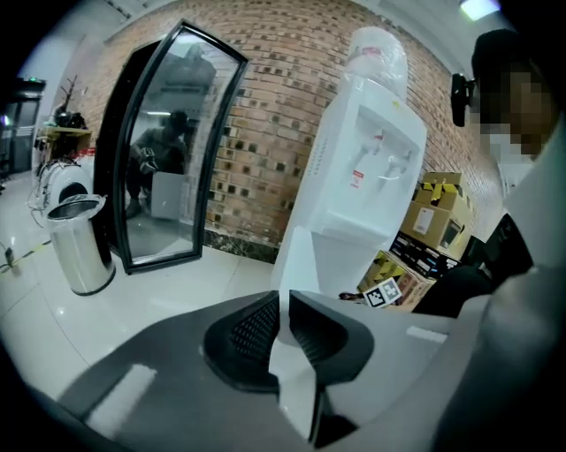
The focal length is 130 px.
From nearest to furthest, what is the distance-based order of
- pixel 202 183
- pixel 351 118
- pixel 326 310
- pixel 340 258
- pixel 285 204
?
pixel 326 310 < pixel 351 118 < pixel 340 258 < pixel 202 183 < pixel 285 204

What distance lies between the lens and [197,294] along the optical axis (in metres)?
0.454

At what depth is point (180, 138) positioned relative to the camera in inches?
15.71

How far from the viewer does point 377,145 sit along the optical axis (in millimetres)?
247

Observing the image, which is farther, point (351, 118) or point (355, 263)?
point (355, 263)

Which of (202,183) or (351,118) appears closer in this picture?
(351,118)

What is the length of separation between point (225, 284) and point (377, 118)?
80.9cm

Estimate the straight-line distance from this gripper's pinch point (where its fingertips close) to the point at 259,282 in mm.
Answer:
590

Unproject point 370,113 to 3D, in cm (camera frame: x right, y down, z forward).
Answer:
(22.1, -28.2, 24.0)

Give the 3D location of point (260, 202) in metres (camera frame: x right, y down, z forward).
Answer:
(-0.118, -0.122, 0.716)

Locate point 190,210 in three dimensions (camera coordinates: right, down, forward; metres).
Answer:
(-0.428, -0.067, 0.552)

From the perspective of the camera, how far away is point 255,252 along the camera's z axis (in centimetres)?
79.1

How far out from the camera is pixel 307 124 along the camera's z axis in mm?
590

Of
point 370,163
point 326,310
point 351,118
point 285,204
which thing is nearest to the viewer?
point 326,310

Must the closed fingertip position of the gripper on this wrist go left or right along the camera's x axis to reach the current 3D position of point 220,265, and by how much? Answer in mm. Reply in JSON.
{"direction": "left", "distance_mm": 335}

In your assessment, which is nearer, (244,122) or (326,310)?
(326,310)

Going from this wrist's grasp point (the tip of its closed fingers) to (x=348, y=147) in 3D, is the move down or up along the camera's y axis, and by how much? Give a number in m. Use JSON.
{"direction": "up", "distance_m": 0.242}

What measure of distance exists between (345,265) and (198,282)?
60.1 centimetres

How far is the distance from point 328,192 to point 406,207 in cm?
27.4

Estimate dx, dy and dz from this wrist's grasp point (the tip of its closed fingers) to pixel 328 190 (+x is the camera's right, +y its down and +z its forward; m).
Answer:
(0.100, -0.135, 0.187)

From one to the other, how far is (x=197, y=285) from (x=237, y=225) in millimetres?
383

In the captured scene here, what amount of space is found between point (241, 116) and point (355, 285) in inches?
37.46

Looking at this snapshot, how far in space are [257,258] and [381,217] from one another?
67.8 cm

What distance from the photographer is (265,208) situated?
727 millimetres

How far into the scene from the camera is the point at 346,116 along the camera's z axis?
0.793 ft

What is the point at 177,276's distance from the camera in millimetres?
486

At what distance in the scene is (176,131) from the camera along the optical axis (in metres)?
0.370
